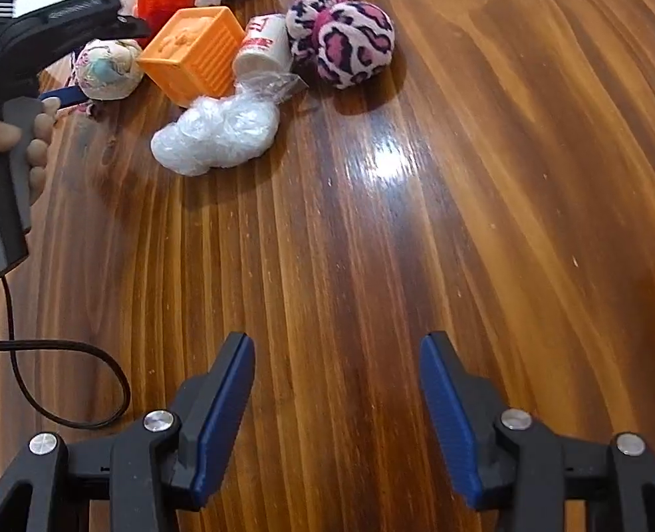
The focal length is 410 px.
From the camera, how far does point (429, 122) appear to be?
203 mm

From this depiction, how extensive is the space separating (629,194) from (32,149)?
323mm

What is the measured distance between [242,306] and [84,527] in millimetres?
149

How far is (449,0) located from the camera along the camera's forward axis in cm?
22.8

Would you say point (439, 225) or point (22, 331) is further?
point (22, 331)

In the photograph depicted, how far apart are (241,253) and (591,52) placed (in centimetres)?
24.0

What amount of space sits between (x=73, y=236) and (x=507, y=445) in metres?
0.312

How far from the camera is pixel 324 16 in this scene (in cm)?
20.2

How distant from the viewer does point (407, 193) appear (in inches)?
7.69

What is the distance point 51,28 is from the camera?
0.543ft

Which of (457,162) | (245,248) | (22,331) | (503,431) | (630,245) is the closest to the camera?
(503,431)

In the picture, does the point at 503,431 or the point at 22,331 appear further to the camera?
the point at 22,331

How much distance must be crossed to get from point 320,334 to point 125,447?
12.5 cm

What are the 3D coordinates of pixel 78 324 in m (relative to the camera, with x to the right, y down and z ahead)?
(-0.170, 0.043, 0.241)

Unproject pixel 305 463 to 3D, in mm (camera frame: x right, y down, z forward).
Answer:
(-10, 90, 170)

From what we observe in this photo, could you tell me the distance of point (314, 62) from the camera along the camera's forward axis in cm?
22.4

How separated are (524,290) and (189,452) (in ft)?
0.484

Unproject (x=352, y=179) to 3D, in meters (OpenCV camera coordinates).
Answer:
(0.013, -0.045, 0.208)

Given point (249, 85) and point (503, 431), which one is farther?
point (249, 85)

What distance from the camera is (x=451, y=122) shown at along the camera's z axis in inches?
7.83

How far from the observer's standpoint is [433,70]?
0.700 ft

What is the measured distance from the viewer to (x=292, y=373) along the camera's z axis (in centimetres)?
18.6

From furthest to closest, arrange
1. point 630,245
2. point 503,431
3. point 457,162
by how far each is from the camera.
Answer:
point 457,162, point 630,245, point 503,431
